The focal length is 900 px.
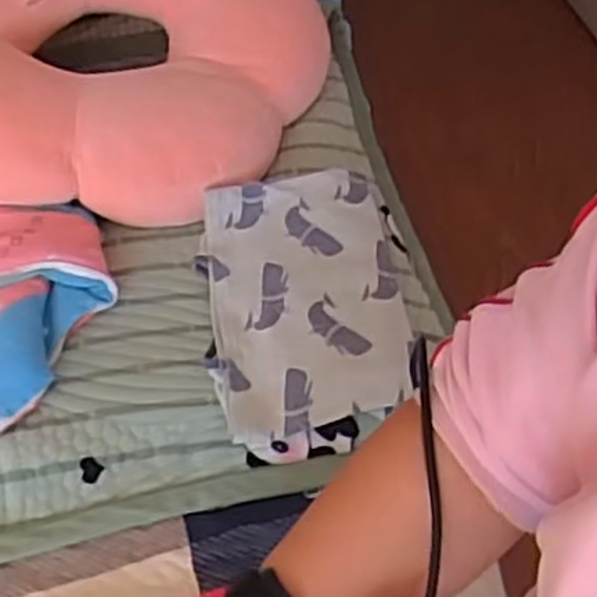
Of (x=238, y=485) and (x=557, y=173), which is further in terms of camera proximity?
(x=557, y=173)

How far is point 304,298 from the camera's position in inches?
37.82

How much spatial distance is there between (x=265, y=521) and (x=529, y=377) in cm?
50.8

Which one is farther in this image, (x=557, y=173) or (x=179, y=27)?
(x=557, y=173)

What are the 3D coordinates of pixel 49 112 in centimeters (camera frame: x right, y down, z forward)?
(-27.9, -20.8, 101.2)

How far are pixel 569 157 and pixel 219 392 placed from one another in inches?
50.86

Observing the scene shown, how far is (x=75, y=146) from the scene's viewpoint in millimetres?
1005

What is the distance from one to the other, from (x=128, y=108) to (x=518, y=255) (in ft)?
3.357

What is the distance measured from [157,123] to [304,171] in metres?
0.183

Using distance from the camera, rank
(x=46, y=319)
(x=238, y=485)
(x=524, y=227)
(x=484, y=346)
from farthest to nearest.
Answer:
(x=524, y=227) → (x=46, y=319) → (x=238, y=485) → (x=484, y=346)

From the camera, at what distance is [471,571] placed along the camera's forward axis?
0.457 meters

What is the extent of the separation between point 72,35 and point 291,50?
1.030 ft

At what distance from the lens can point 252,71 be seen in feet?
3.677

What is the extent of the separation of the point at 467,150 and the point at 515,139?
115 mm

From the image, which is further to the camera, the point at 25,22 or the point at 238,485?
the point at 25,22

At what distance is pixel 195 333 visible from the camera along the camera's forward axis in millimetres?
967

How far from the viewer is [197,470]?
87.4cm

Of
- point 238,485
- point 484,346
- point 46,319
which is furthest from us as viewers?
point 46,319

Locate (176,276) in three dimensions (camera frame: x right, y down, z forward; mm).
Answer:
(-138, -25, 1026)

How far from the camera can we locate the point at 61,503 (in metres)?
0.869

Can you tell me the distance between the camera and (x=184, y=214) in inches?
42.17

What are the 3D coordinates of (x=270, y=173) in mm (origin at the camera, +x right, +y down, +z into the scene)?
(-34, -153, 1100)

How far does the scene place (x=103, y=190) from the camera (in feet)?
3.389
